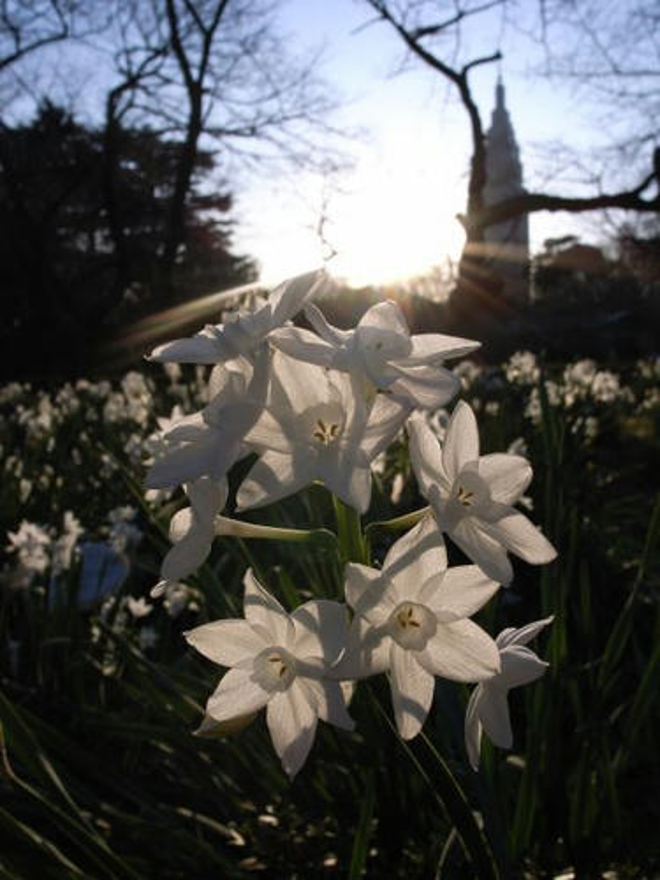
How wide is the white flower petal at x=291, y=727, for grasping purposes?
~9 mm

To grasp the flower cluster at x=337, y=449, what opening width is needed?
~67 mm

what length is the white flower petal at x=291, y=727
~17 mm

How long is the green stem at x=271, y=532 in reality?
~23 mm

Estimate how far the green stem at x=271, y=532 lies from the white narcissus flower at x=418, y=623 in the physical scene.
~32 mm

